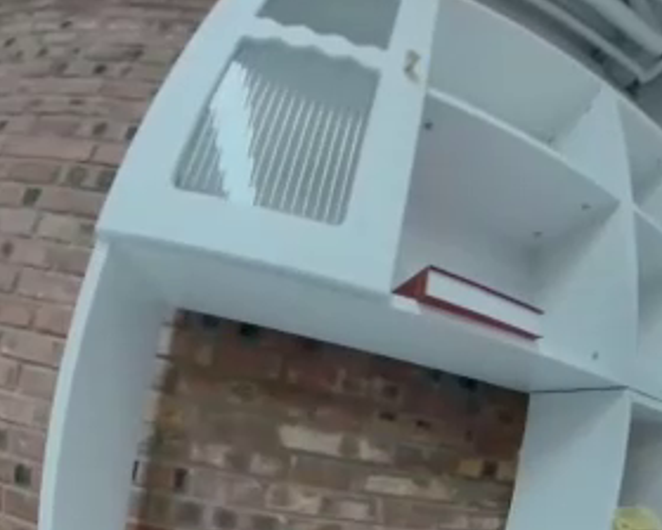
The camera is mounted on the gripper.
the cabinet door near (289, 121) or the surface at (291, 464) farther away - the surface at (291, 464)
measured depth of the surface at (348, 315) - 44.0 centimeters
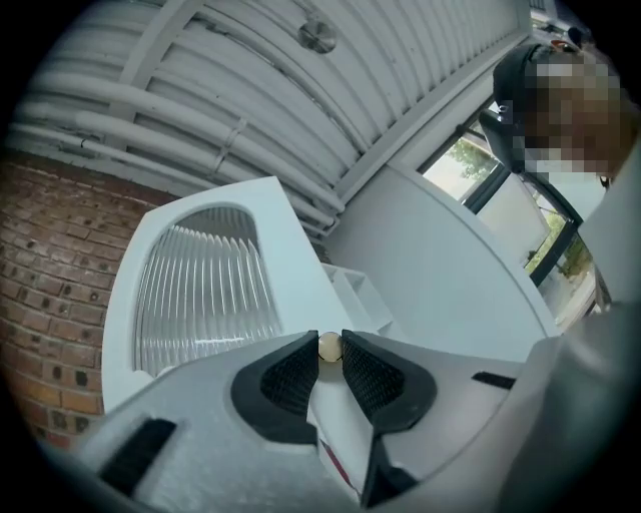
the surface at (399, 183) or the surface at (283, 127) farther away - the surface at (399, 183)
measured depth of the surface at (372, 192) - 135.1 centimeters
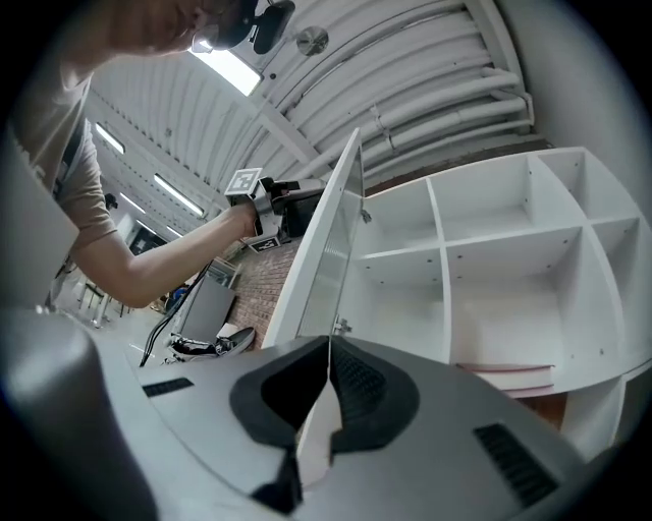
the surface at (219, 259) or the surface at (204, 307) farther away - the surface at (219, 259)
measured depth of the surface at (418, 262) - 41.2 centimeters
